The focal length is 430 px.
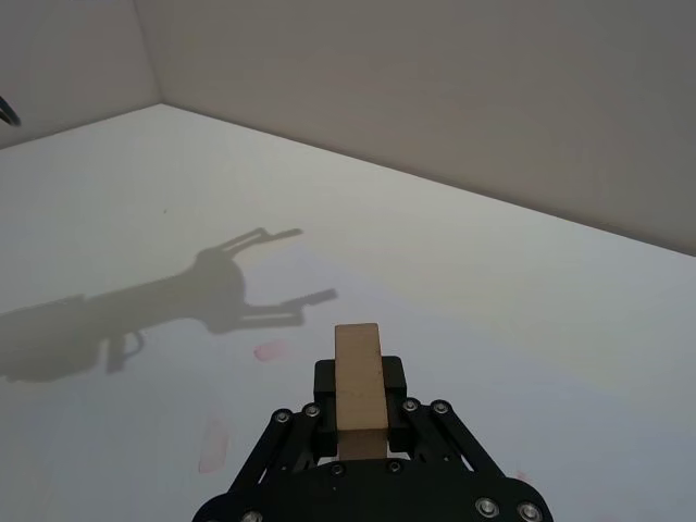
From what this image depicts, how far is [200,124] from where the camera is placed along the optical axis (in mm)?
573

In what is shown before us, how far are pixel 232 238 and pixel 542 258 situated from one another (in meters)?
0.246

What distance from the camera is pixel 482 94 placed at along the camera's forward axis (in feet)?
1.208

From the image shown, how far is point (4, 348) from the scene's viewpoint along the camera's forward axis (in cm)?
27.7

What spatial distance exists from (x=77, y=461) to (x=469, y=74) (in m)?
0.390

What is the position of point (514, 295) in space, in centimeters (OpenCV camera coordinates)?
(11.2, 2.3, 28.9)

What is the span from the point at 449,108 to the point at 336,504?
0.368 m

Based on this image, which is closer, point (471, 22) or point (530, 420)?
point (530, 420)

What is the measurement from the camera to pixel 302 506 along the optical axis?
97 millimetres

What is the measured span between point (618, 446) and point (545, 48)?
0.278m

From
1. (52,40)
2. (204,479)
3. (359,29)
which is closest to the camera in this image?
(204,479)

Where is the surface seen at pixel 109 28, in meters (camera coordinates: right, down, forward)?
(-0.341, -0.330, 0.599)

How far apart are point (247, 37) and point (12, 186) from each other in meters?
0.311

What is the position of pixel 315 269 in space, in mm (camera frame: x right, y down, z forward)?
(-26, 6, 320)

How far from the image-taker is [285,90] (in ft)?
1.690

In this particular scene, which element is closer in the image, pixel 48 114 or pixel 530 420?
pixel 530 420

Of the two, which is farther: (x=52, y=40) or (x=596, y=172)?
(x=52, y=40)

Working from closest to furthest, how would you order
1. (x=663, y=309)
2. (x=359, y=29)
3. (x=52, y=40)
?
(x=663, y=309) < (x=359, y=29) < (x=52, y=40)

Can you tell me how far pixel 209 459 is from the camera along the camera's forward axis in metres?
0.213

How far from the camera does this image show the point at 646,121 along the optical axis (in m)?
0.302

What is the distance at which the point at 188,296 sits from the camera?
305 millimetres

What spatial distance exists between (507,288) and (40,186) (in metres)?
0.479

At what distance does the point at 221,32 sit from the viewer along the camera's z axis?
533mm
